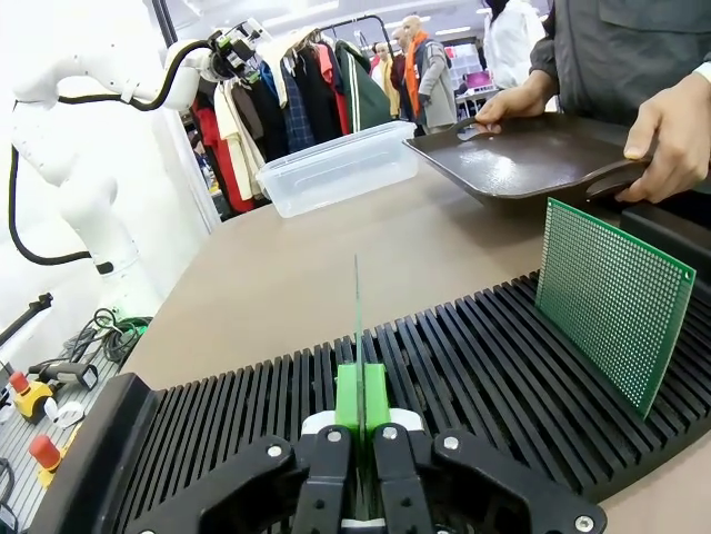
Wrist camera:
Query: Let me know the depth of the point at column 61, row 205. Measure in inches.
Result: 26.7 inches
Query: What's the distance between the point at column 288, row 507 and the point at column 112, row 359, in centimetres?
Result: 79.3 centimetres
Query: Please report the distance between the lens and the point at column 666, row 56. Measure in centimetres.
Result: 33.3 centimetres
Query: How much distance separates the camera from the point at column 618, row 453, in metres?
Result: 0.136 metres
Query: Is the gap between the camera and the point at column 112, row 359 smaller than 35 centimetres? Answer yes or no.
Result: no
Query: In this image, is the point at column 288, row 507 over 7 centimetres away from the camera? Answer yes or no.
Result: yes
